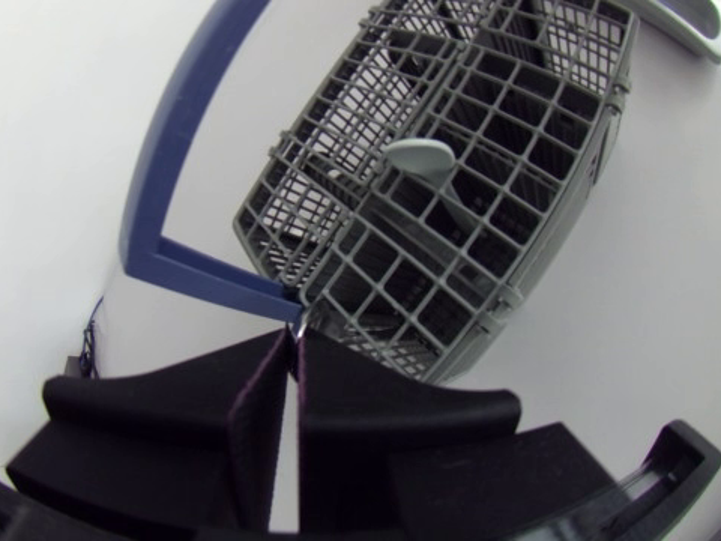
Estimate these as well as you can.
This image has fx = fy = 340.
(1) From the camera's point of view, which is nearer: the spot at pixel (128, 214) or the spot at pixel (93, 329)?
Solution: the spot at pixel (128, 214)
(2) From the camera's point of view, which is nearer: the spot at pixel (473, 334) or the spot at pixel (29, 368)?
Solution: the spot at pixel (473, 334)
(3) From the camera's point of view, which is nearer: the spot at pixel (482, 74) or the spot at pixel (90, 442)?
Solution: the spot at pixel (90, 442)
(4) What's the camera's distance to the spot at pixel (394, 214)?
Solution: 5.7in
